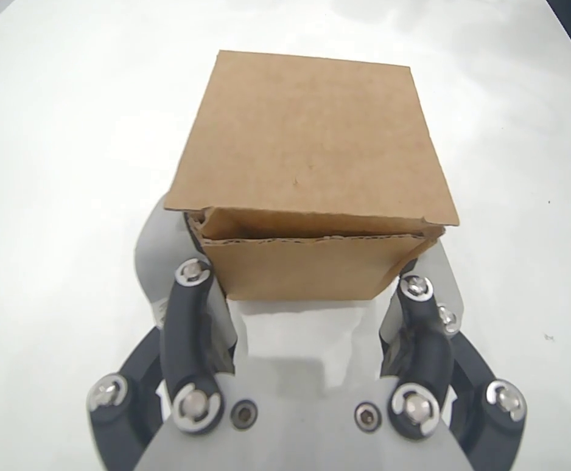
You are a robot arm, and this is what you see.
The segment joining the surface at (111, 11) and the surface at (187, 345) has a length of 13 inches.
In camera coordinates, the carton at (309, 160) has a depth of 3 inches.
The camera's distance to the surface at (244, 151) comes out to 3 inches.
Of the pair the surface at (115, 320) and the surface at (2, 134), the one farther out is the surface at (2, 134).
The picture puts the surface at (8, 420) at a depth of 5 inches.
The depth at the surface at (187, 345) is 3 inches.
Between the surface at (111, 11) and the surface at (308, 202), the one more in the foreground is the surface at (308, 202).
